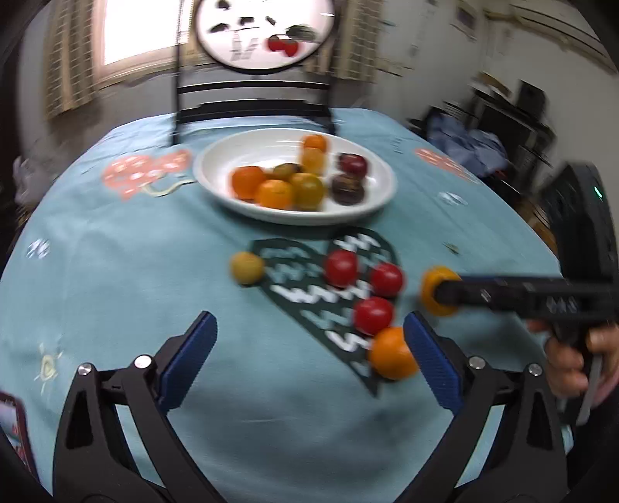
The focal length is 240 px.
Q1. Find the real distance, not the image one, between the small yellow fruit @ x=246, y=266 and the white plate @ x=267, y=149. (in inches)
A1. 9.9

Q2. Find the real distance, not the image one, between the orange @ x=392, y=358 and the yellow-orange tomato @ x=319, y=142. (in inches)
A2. 12.1

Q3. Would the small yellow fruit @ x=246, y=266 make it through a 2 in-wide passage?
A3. yep

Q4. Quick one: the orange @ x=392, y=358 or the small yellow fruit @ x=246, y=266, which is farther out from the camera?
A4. small yellow fruit

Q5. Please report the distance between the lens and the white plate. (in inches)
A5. 14.2

